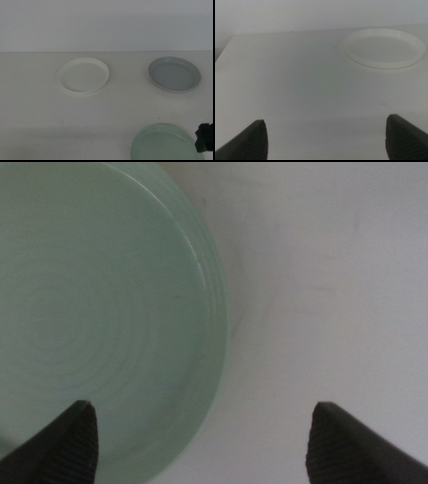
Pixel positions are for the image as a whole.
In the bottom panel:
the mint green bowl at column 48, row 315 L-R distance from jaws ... left: 73 mm
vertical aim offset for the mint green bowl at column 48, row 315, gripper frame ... up: 5 mm
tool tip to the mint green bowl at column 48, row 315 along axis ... 88 mm
